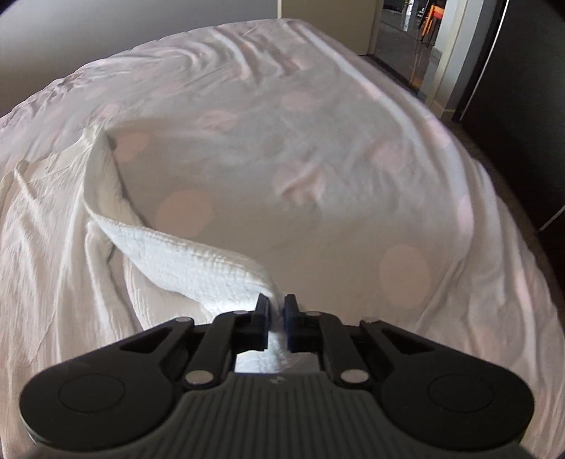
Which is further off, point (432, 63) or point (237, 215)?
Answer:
point (432, 63)
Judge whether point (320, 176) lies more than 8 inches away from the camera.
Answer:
Yep.
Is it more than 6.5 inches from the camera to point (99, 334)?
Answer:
Yep.
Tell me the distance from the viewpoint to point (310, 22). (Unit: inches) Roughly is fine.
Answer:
50
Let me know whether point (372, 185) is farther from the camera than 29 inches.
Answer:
Nope.
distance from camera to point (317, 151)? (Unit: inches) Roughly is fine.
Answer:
14
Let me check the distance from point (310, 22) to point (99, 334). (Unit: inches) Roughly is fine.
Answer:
73
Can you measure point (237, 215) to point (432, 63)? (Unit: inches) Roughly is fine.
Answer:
112
